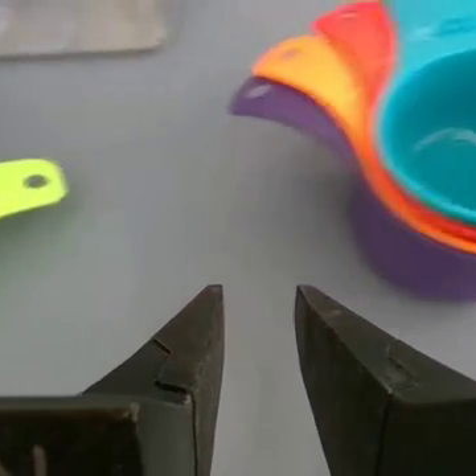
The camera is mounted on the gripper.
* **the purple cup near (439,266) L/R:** right
